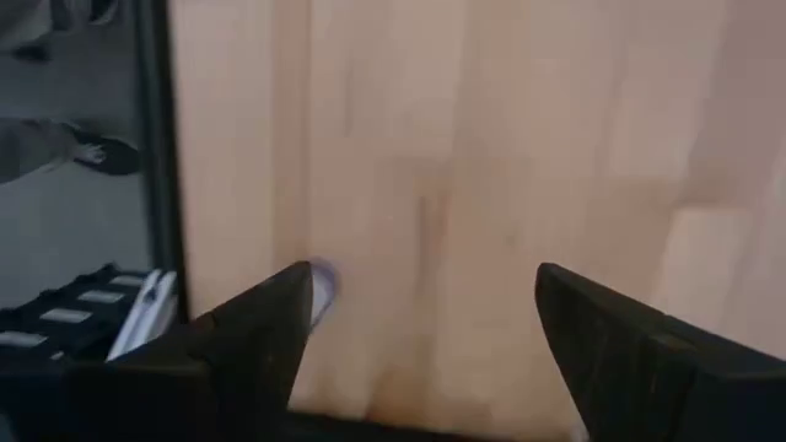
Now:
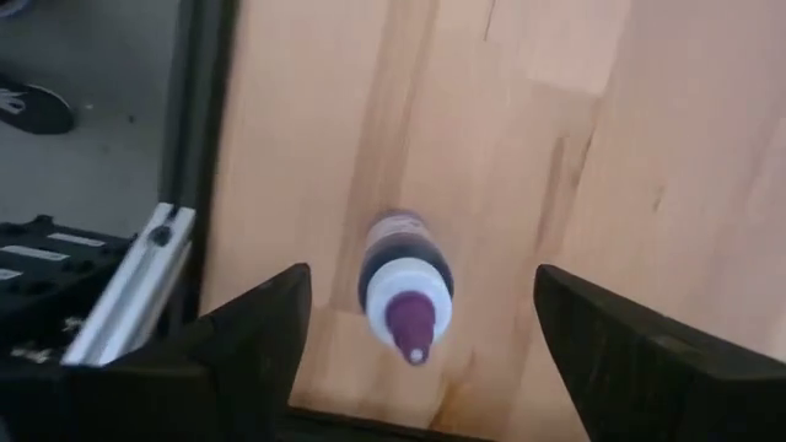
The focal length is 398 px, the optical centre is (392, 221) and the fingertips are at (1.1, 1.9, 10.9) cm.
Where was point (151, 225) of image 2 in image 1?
[145, 288]
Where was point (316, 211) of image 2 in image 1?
[252, 263]
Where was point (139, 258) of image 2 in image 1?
[138, 314]
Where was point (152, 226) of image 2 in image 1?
[146, 289]
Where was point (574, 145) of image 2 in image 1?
[433, 200]
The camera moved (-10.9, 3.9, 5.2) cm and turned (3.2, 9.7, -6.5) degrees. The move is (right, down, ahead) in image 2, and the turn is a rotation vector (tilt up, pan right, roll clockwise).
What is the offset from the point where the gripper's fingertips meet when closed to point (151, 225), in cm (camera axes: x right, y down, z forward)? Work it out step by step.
In image 1: (145, 288)
Lens distortion: small
Without the rotation = (145, 288) rotated by (-3.2, -9.7, 6.5) degrees = (28, 285)
Parallax in x = 28 - 151 = -123 px
Pixels from centre = 28 - 392 = -364 px
Depth = (focal length * move right - pixels from centre * move ahead) / parallax = (398 * (-10.9) - (-364) * 5.2) / (-123) = (-4338.2 - (-1892.8)) / (-123) = -2445.4 / (-123) = 19.9 cm
Right of the camera: about -12.2 cm
Down from the camera: about 0.2 cm
Offset = (right, down, depth) - fingertips = (-12.2, 0.2, 19.9) - (1.1, 1.9, 10.9) = (-13.3, -1.7, 9.0) cm
Is that point where the fingertips would close? no
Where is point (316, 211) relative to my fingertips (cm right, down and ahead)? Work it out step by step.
In image 1: (252, 263)
Lens distortion: small
Without the rotation = (252, 263) rotated by (-3.2, -9.7, 6.5) degrees = (164, 268)
Parallax in x = 164 - 316 = -152 px
Pixels from centre = 164 - 392 = -228 px
Depth = (focal length * move right - pixels from centre * move ahead) / parallax = (398 * (-10.9) - (-228) * 5.2) / (-152) = (-4338.2 - (-1185.6)) / (-152) = -3152.6 / (-152) = 20.7 cm
Right of the camera = (x - centre x) * depth / focal length = (316 - 392) * 20.7 / 398 = -4.0 cm
Down from the camera = (y - centre y) * depth / focal length = (211 - 221) * 20.7 / 398 = -0.5 cm
Offset = (right, down, depth) - fingertips = (-4.0, -0.5, 20.7) - (1.1, 1.9, 10.9) = (-5.1, -2.4, 9.8) cm
Is that point where the fingertips would close? no
